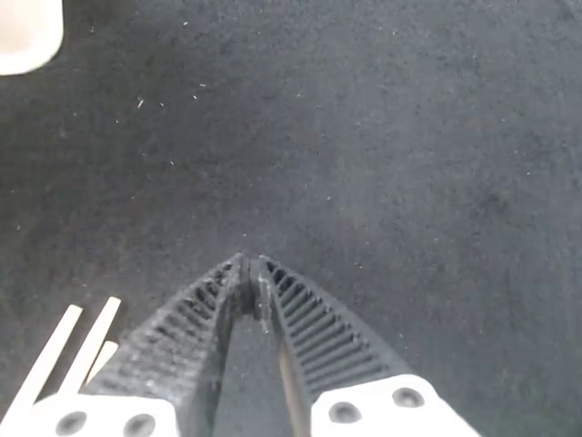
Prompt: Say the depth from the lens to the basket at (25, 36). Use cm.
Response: 16.5 cm

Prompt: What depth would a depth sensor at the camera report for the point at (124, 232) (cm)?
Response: 15.4 cm

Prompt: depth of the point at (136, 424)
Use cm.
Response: 7.4 cm

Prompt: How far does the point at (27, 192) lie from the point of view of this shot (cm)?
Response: 15.6 cm

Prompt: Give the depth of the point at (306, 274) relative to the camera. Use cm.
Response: 15.3 cm

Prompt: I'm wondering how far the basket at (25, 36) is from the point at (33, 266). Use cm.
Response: 9.2 cm

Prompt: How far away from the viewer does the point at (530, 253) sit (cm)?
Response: 15.7 cm

